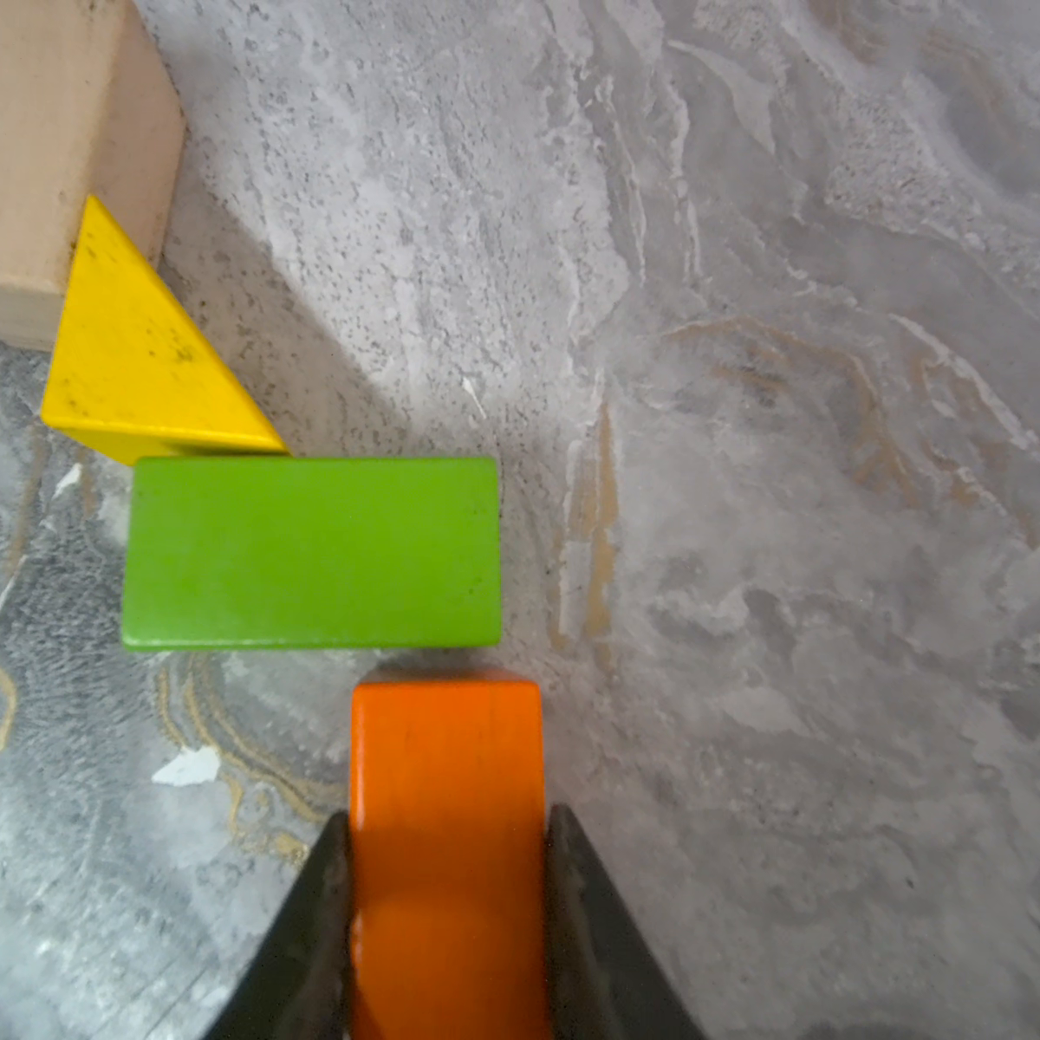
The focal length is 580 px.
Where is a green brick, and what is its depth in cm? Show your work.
Position in the image: (282, 550)
Opposite edges: (127, 554), (498, 549)
Size in the image = sqrt((498 - 127)^2 + (554 - 549)^2) = 371 px
Physical size ≈ 6.0 cm
Depth = focal length * physical size / size in the image = 580 * 6.0 / 371 = 9.4 cm
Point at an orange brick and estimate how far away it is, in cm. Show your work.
Position in the image: (449, 752)
Opposite edges: (352, 857), (543, 856)
Size in the image = sqrt((543 - 352)^2 + (857 - 856)^2) = 191 px
Physical size ≈ 2.7 cm
Depth = focal length * physical size / size in the image = 580 * 2.7 / 191 = 8.2 cm
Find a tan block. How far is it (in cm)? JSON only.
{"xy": [62, 127], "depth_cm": 10.7}
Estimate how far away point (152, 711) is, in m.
0.117
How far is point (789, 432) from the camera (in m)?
0.132
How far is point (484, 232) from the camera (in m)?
0.139
